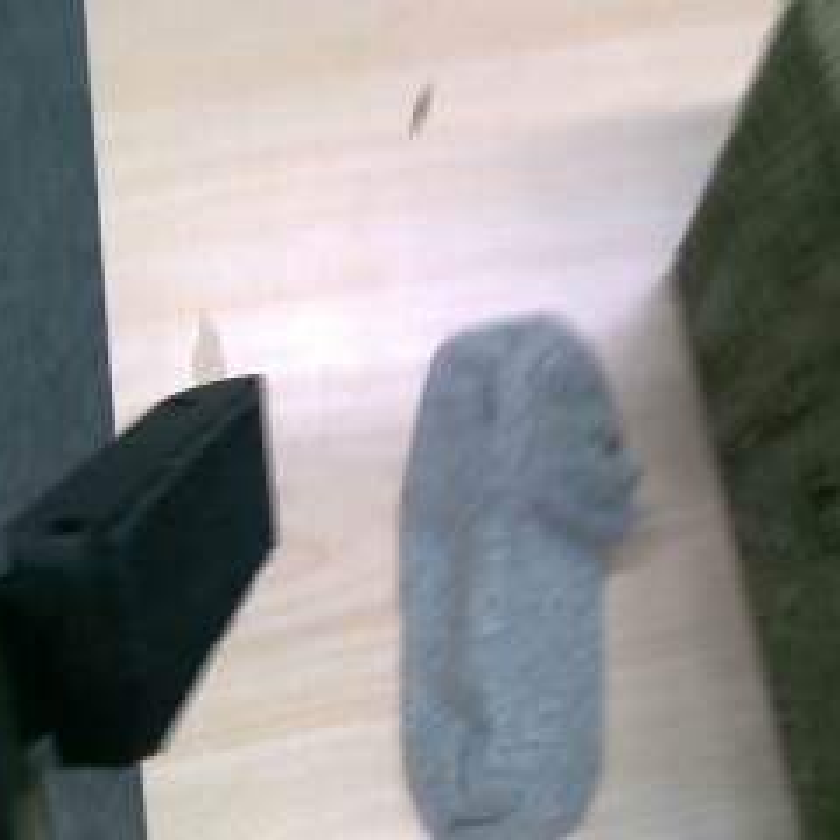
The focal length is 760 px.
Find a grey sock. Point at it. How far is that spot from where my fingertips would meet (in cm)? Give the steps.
Where the fingertips would meet: at (592, 433), depth ≈ 11.2 cm
Grey sock: at (516, 502), depth ≈ 22.4 cm
Ahead = object depth − fingertip depth = 22.4 − 11.2 = 11.2 cm
Right of the fingertips ≈ -1.2 cm
Down from the fingertips ≈ 2.2 cm
Straight-line distance = √(ahead² + right² + down²) = √(11.2² + (-1.2)² + 2.2²) = 11.5 cm
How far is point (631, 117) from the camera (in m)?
0.265
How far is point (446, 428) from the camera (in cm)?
23.4
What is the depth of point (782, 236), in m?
0.166
